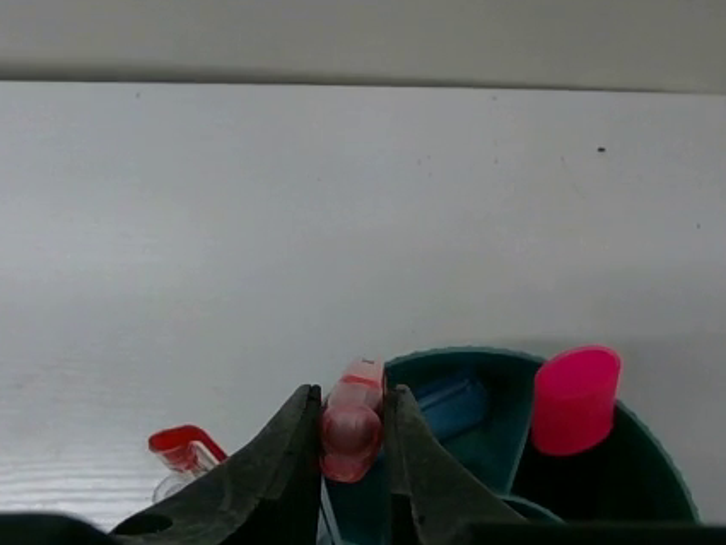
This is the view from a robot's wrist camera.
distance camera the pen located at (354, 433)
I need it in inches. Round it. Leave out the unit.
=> 5
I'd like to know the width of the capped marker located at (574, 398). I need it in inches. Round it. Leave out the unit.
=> 1
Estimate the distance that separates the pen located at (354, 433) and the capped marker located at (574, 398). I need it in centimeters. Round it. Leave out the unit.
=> 8
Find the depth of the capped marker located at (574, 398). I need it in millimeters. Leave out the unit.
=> 191
